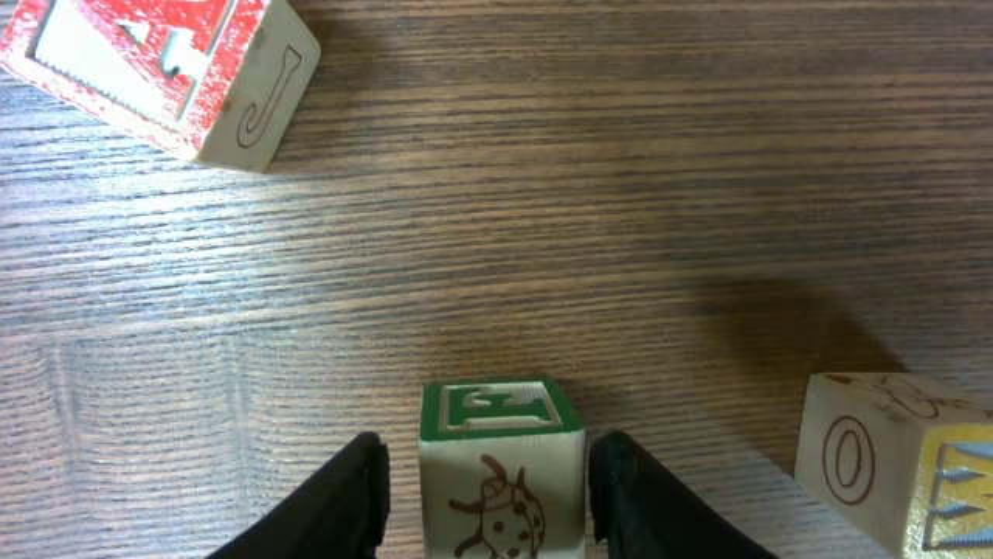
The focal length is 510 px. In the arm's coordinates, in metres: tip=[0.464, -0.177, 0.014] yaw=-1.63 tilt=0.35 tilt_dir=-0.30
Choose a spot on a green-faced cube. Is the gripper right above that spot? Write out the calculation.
Green-faced cube: pixel (501, 427)
Going straight down, the gripper lands at: (493, 459)
Offset right in the image ≈ 0.001 m
Offset up in the image ≈ 0.009 m
Image right, in the arm's axes = (cos(yaw), sin(yaw)) = (cos(-1.63), sin(-1.63)) = (-0.059, -0.998)
Image up, in the arm's axes = (-sin(yaw), cos(yaw)) = (0.998, -0.059)
Move = offset right × image right + offset up × image up = 0.001 × (-0.059, -0.998) + 0.009 × (0.998, -0.059) = (0.009, -0.002) m
New position = tip + move = (0.464, -0.177) + (0.009, -0.002) = (0.473, -0.179) m
Length of the move = √(0.009² + (-0.002)²) = 0.009 m
Lined up (within 0.02 m)? 0.009 < 0.02, so yes
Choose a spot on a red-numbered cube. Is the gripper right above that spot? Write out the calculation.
Red-numbered cube: pixel (191, 69)
Going straight down, the gripper lands at: (493, 459)
Offset right in the image ≈ -0.046 m
Offset up in the image ≈ 0.067 m
Image right, in the arm's axes = (cos(yaw), sin(yaw)) = (cos(-1.63), sin(-1.63)) = (-0.059, -0.998)
Image up, in the arm's axes = (-sin(yaw), cos(yaw)) = (0.998, -0.059)
Move = offset right × image right + offset up × image up = -0.046 × (-0.059, -0.998) + 0.067 × (0.998, -0.059) = (0.070, 0.042) m
New position = tip + move = (0.464, -0.177) + (0.070, 0.042) = (0.534, -0.135) m
Length of the move = √(0.070² + 0.042²) = 0.082 m
Lined up (within 0.02 m)? 0.082 ≥ 0.02, so no
